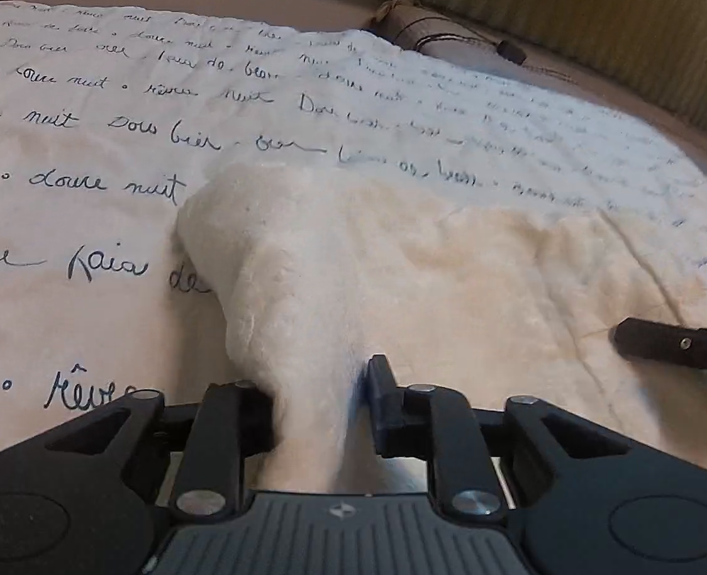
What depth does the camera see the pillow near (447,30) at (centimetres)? 99.6 cm.
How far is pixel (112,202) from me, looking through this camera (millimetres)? 226 mm.
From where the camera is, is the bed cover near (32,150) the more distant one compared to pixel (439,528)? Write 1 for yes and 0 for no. 1
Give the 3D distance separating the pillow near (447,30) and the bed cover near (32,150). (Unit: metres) 1.024 m.
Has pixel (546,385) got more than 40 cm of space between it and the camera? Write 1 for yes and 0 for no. 0
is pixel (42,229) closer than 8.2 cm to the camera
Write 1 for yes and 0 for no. 0
